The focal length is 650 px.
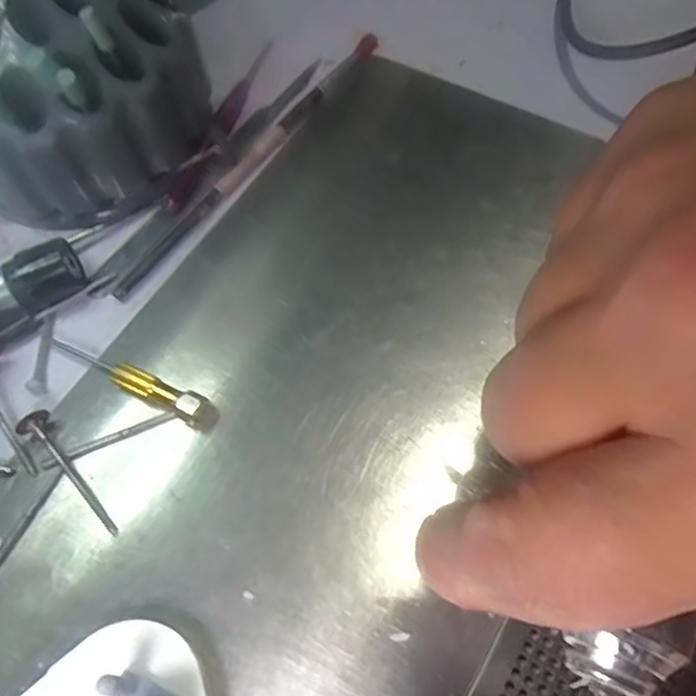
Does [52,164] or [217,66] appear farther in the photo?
[217,66]

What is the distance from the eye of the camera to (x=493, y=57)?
277mm

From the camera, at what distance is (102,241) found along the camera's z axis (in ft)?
0.784

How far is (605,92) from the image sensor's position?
261mm

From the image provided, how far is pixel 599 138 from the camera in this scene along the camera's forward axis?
0.831ft

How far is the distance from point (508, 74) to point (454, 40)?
0.106ft

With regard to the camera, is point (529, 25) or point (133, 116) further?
point (529, 25)

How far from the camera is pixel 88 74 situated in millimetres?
204

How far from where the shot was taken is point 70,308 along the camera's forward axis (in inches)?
8.97

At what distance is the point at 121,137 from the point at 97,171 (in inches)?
0.59

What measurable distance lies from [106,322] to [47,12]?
9.8cm

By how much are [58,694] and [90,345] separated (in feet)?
0.353

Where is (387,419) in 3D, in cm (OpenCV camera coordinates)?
(1.8, 3.2, 29.2)

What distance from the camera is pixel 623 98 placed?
0.256 meters

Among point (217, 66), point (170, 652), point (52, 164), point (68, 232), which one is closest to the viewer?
point (170, 652)

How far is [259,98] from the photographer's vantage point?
270 mm

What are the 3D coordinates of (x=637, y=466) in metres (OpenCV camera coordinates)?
(0.037, 0.015, 0.083)

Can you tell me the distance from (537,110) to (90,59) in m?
0.167

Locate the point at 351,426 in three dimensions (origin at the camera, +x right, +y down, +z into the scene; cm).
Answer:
(0.1, 3.5, 29.1)

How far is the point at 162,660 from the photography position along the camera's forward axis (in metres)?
0.164

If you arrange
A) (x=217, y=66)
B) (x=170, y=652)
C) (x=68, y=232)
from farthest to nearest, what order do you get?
(x=217, y=66)
(x=68, y=232)
(x=170, y=652)

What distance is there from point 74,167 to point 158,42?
2.01 inches

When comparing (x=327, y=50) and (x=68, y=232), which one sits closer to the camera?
(x=68, y=232)
